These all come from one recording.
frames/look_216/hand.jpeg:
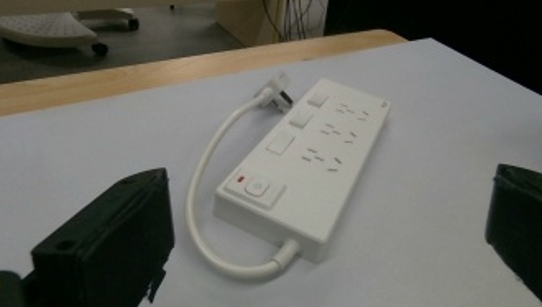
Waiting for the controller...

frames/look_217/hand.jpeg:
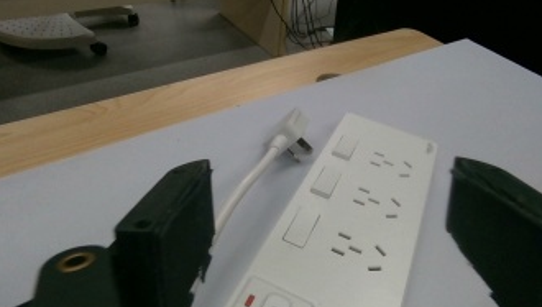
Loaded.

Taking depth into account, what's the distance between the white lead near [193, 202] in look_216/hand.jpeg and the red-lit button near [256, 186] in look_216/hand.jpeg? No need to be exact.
~46 mm.
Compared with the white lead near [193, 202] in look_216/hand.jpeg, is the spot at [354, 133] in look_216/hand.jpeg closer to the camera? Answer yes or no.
No.
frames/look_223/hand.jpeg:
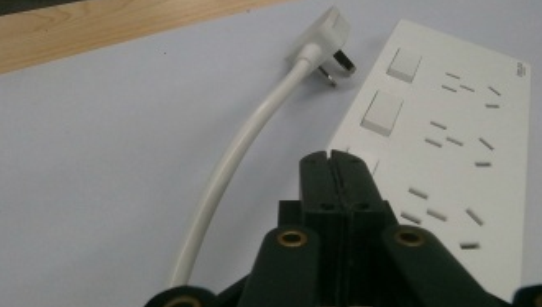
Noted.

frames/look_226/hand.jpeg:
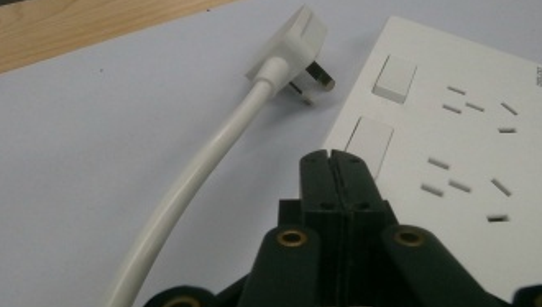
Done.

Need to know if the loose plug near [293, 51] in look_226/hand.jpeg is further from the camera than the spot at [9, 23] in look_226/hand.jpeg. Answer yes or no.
No.
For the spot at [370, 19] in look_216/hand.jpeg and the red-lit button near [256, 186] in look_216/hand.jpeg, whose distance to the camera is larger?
The spot at [370, 19] in look_216/hand.jpeg.
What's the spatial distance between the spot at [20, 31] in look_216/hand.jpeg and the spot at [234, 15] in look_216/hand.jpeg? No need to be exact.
~1021 mm.
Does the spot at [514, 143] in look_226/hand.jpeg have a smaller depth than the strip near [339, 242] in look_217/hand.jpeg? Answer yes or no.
Yes.
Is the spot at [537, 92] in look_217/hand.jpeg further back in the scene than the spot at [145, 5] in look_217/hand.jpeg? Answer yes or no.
No.
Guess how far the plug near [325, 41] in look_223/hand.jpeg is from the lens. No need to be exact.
~189 mm.
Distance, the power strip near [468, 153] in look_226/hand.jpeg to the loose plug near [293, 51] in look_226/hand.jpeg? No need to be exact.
~80 mm.
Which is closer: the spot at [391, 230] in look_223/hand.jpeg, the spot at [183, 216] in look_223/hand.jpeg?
The spot at [391, 230] in look_223/hand.jpeg.
